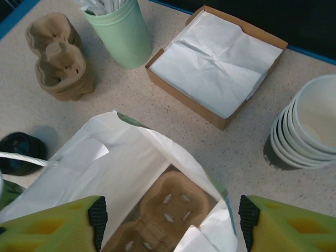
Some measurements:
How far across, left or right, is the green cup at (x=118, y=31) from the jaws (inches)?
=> 4.1 inches left
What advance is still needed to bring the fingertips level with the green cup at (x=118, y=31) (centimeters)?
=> 37.9 centimeters
